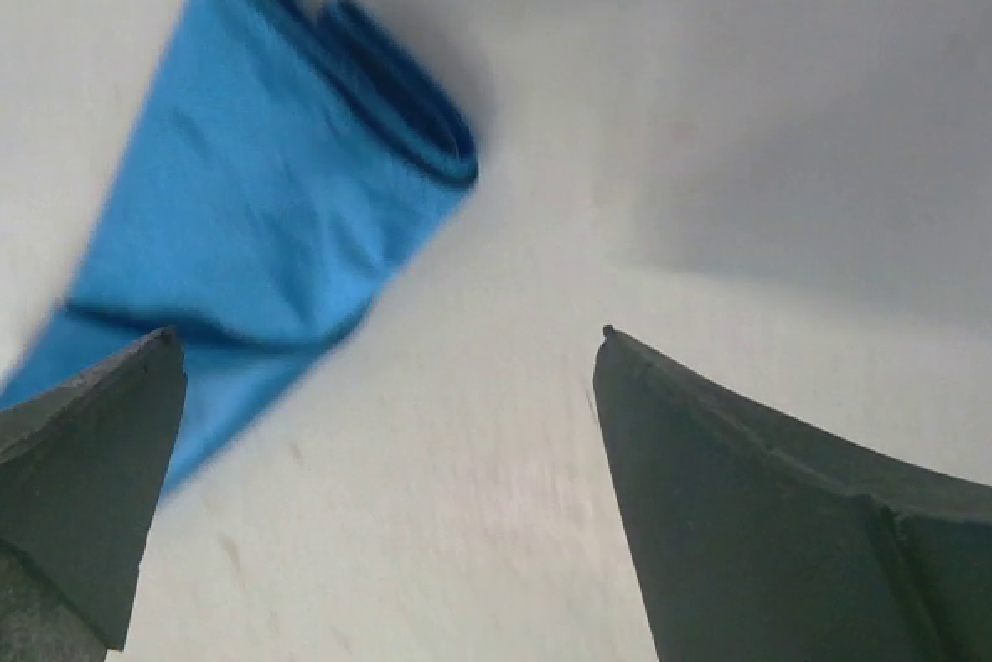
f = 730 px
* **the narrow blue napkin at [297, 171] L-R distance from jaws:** left: 1 in
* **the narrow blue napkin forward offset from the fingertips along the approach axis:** 2 in
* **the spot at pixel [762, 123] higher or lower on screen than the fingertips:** higher
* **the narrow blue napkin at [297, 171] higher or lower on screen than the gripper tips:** higher
